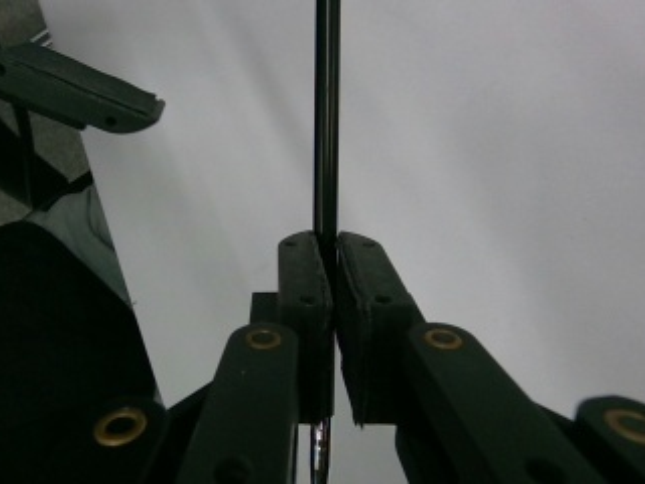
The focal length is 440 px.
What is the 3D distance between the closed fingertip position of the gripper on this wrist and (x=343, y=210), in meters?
0.10

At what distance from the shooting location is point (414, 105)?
21.5cm

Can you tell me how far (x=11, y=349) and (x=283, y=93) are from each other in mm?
219

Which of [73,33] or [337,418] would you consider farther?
[73,33]

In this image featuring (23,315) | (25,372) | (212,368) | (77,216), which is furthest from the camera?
(77,216)

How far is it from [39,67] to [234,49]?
153 mm

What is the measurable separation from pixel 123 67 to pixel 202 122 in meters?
0.07

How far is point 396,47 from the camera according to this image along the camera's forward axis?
22.4 centimetres

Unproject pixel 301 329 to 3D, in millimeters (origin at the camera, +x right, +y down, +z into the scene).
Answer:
(-4, 16, 79)

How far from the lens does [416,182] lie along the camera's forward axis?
0.674 feet

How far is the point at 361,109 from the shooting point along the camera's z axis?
22.0 cm

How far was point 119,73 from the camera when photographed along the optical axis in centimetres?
25.7

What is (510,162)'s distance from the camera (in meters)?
0.20

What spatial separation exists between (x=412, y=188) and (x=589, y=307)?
8.5cm

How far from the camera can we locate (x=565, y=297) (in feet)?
0.60

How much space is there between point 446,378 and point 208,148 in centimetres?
19.8

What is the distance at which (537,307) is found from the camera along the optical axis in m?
0.18

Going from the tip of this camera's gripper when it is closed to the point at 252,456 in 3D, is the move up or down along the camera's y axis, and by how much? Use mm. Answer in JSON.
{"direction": "down", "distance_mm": 16}

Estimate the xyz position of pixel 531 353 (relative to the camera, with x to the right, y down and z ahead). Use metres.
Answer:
(0.082, 0.044, 0.179)

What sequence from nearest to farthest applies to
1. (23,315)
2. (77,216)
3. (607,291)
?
(607,291) < (23,315) < (77,216)

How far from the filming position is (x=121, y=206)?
233mm

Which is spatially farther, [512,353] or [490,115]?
[490,115]

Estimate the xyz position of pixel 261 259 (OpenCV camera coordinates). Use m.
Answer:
(-0.030, 0.008, 0.211)

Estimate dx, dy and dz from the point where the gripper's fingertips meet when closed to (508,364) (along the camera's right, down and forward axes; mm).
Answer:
(74, 40, 67)

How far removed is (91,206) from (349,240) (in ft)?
1.02

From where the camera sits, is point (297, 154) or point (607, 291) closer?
point (607, 291)

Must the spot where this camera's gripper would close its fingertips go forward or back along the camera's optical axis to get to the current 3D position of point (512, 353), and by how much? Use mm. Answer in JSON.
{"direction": "forward", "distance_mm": 68}
